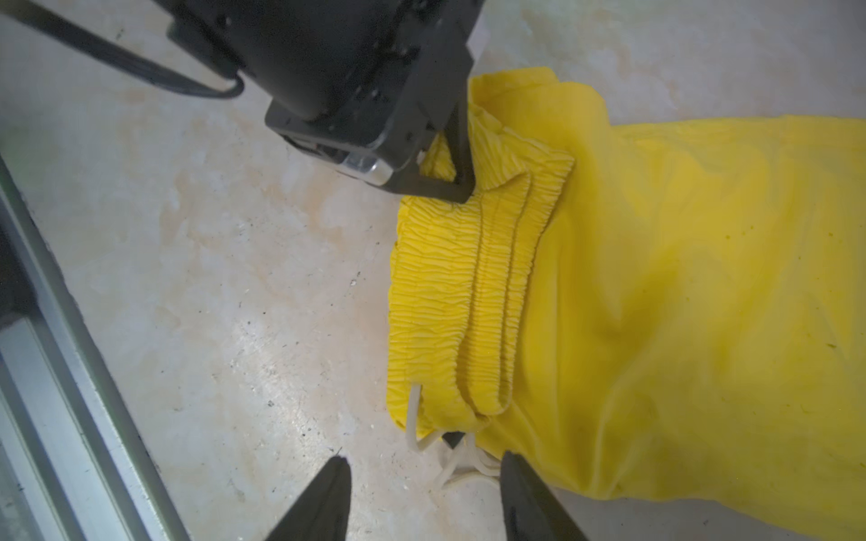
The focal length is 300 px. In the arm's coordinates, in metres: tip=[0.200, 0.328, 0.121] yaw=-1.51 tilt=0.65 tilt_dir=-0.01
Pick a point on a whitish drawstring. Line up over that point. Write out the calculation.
Whitish drawstring: pixel (451, 464)
Spot straight below the gripper: (423, 409)
Gap right in the picture ~ 0.020 m
Gap up in the picture ~ -0.038 m
Picture right, in the arm's axes = (cos(yaw), sin(yaw)) = (cos(-1.51), sin(-1.51)) = (0.061, -0.998)
Picture up, in the arm's axes = (-sin(yaw), cos(yaw)) = (0.998, 0.061)
Move = gap right * picture right + gap up * picture up = 0.020 * (0.061, -0.998) + (-0.038) * (0.998, 0.061) = (-0.037, -0.022) m
Goal = tip + move = (0.200, 0.328) + (-0.037, -0.022) = (0.163, 0.306) m
Length of the move = sqrt((-0.037)**2 + (-0.022)**2) = 0.043 m
Lined up before the move (within 0.02 m)? 0.043 >= 0.02, so no
